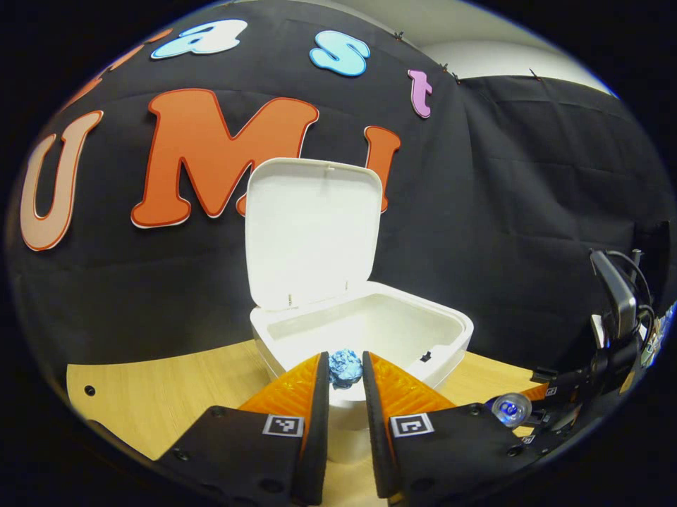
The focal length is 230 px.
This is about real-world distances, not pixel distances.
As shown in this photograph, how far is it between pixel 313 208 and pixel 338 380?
0.183 meters

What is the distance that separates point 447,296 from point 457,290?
0.047m

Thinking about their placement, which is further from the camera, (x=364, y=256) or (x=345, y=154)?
(x=345, y=154)

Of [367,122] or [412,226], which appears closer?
[367,122]

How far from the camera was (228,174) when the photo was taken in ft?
1.117

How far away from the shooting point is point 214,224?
14.34 inches

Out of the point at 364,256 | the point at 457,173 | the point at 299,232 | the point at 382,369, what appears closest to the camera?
the point at 382,369

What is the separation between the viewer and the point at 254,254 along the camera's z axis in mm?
209

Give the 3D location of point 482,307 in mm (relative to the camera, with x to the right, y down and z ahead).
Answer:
(535, 225, 697)

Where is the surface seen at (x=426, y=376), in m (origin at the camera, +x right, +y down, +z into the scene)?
(0.068, 0.109, 0.142)

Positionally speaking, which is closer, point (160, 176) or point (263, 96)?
point (160, 176)

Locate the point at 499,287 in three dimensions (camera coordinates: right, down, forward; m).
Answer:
(0.573, 0.135, 0.648)

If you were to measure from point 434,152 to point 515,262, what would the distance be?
1.712 feet

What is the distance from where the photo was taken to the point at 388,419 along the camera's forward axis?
0.061m

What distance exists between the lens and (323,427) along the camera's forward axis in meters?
0.061

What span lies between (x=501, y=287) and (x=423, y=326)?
2.022 feet

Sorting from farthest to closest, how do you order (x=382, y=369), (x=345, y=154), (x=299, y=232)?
(x=345, y=154)
(x=299, y=232)
(x=382, y=369)

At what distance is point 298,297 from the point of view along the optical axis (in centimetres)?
25.4

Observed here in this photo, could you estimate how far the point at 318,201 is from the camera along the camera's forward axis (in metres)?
0.231

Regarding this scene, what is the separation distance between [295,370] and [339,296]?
18.0 centimetres

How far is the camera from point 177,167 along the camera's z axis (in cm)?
27.9

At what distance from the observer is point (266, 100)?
0.321 m

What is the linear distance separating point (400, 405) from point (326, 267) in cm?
20.5
